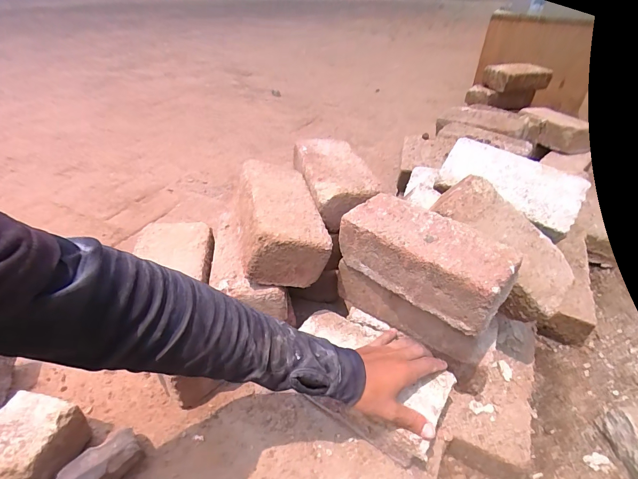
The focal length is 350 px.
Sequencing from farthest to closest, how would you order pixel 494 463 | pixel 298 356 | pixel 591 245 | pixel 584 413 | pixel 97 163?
pixel 97 163 → pixel 591 245 → pixel 584 413 → pixel 494 463 → pixel 298 356

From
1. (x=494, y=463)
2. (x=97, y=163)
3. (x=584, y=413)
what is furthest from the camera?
(x=97, y=163)

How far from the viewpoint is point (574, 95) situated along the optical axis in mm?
1253

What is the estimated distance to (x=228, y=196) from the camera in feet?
3.122

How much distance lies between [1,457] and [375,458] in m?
0.422

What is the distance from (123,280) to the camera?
242 mm

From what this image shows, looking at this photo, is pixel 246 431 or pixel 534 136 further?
pixel 534 136

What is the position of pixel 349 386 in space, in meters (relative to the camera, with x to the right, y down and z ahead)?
(0.032, 0.155, 0.367)

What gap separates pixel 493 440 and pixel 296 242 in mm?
379

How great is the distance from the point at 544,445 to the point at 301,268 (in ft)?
1.565

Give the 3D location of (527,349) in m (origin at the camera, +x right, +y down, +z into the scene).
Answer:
(0.351, 0.185, 0.586)

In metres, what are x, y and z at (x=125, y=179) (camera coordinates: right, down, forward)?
(-0.587, -0.182, 1.051)

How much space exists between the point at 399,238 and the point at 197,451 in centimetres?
38.1

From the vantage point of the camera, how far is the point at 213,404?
503 mm

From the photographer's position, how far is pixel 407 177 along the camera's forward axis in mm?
714

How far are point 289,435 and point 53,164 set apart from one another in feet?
3.638

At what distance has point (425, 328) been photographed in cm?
47.0

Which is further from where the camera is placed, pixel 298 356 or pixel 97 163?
pixel 97 163

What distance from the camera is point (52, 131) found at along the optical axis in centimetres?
137.6

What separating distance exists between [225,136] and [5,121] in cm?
87.9

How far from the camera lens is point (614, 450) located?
544mm

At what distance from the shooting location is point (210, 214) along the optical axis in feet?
2.922

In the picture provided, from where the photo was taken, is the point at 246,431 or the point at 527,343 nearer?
the point at 246,431
